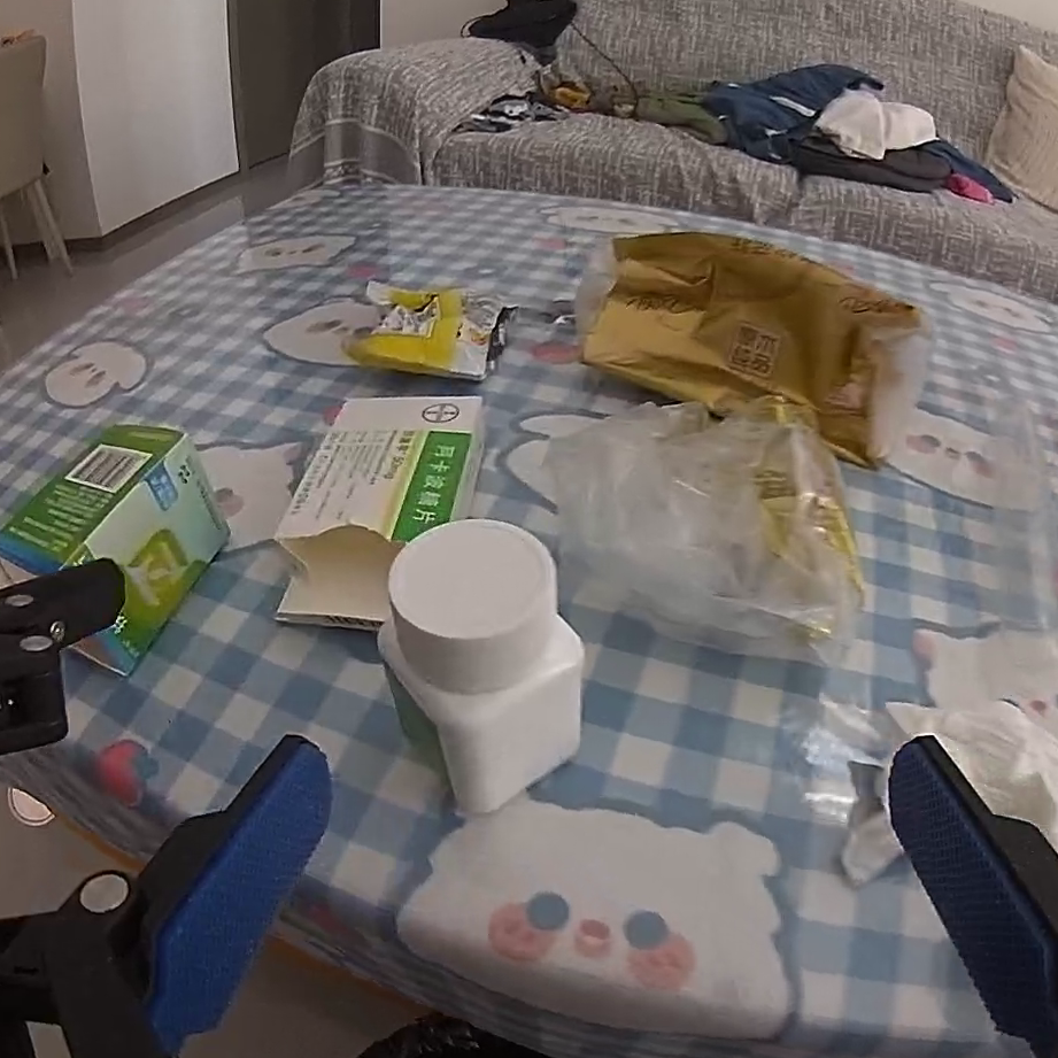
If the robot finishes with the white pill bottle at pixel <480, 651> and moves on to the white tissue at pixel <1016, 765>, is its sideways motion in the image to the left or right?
right

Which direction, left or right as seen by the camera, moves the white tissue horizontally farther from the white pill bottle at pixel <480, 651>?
right

